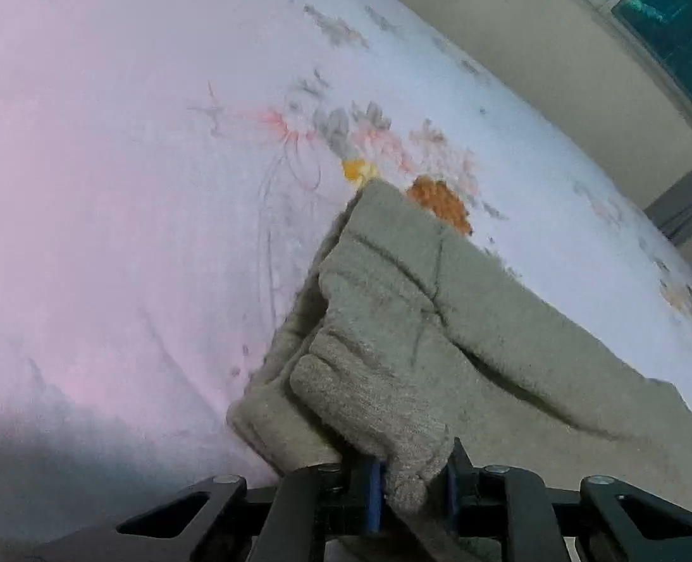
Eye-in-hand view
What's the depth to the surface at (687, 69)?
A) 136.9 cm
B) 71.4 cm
A
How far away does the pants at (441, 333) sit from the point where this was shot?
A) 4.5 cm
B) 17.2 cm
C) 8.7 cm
B
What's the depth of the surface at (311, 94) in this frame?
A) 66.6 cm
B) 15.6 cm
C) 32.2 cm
C
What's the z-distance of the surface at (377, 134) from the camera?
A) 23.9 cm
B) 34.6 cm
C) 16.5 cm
B
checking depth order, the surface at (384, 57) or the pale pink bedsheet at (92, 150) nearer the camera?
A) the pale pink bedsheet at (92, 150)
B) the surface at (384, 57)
A
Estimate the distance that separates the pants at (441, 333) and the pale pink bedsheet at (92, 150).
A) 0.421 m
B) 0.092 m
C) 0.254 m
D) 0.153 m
D
